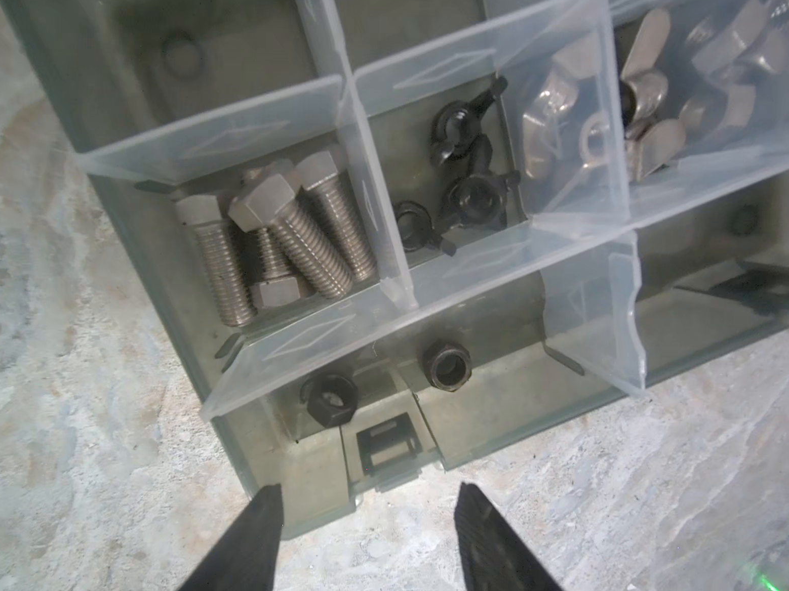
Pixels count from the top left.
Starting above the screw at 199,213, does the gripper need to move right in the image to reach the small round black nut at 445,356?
yes
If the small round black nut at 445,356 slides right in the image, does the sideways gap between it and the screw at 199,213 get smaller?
no
